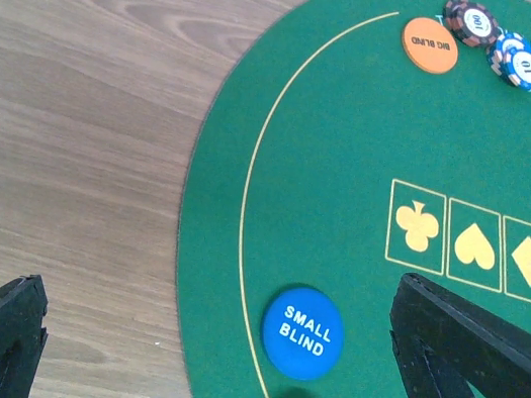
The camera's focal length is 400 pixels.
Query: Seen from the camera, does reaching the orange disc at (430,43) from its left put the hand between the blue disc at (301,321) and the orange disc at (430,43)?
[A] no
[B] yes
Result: B
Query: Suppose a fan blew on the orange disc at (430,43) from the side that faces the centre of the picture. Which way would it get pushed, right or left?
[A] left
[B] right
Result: B
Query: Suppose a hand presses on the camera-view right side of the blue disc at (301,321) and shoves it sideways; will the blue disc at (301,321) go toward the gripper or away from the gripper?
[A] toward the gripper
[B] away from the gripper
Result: A
